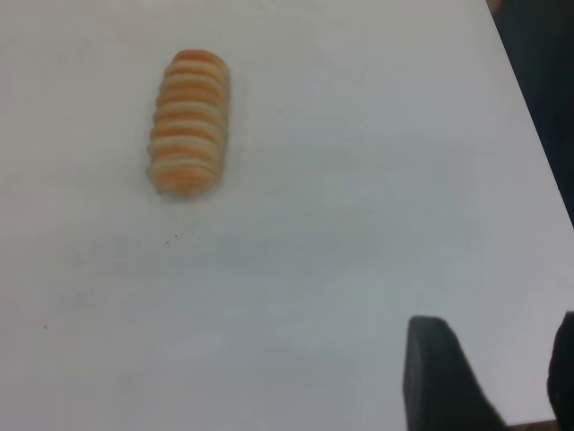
What's the z-distance of the bread from the camera?
Options: 32.3 cm | 46.3 cm | 66.2 cm
=> 46.3 cm
Let me know whether the bread exceeds 4 cm in width.
Options: Yes | No
=> Yes
